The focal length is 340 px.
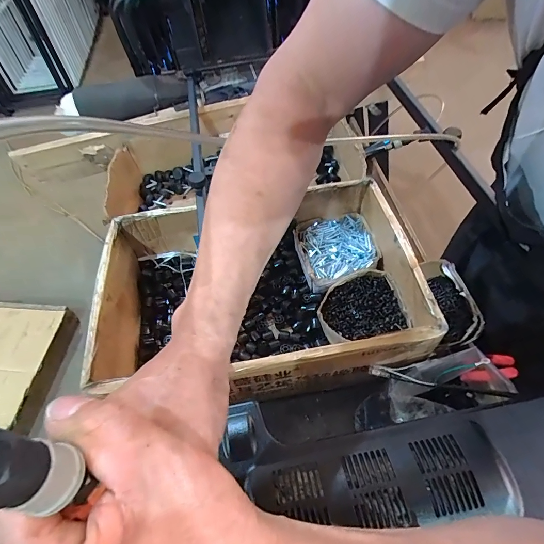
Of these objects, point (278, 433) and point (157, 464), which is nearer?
point (157, 464)

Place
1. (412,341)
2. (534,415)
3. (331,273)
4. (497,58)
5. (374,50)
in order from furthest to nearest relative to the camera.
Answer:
(497,58)
(331,273)
(412,341)
(534,415)
(374,50)

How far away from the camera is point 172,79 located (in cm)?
100.5

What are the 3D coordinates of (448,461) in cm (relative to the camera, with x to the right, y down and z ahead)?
(17.1, 18.4, 32.7)

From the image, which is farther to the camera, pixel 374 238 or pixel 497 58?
pixel 497 58

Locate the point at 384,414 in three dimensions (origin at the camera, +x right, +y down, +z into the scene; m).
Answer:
(0.172, 0.218, 0.516)

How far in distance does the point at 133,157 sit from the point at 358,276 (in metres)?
0.715

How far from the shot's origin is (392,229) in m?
0.612

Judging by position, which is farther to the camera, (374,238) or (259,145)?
(374,238)

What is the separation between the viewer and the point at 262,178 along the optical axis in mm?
277

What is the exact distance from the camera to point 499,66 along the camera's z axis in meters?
0.872

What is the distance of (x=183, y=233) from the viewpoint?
734 millimetres

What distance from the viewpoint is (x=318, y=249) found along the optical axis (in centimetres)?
71.2

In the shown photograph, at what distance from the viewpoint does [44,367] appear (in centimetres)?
137.0

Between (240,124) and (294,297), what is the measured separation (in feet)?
1.452

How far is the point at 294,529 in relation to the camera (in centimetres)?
17.5

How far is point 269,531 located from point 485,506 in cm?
26.1

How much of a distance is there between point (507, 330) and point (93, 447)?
0.660m

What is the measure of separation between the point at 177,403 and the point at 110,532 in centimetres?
8.1

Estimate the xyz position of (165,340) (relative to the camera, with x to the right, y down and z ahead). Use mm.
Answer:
(-209, 136, 666)

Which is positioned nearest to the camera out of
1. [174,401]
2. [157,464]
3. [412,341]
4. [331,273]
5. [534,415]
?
[157,464]

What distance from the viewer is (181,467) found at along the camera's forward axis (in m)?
0.156

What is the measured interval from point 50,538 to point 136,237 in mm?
627
